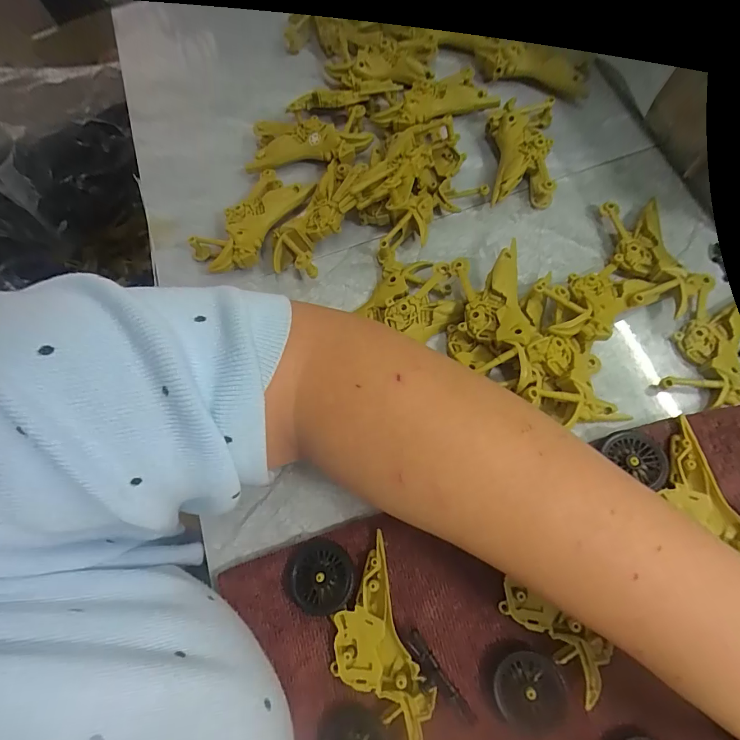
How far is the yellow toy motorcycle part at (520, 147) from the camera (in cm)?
32.8
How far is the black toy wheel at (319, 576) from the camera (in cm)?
24.2
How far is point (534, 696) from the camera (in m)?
0.209
